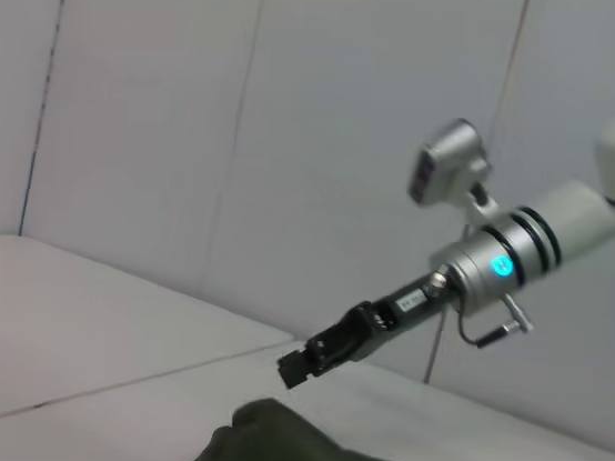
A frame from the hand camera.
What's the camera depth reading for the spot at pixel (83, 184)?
110.0 cm
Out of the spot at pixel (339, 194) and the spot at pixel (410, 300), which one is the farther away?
The spot at pixel (339, 194)
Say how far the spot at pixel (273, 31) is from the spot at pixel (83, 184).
40.5 cm
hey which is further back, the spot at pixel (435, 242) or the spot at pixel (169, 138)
The spot at pixel (169, 138)
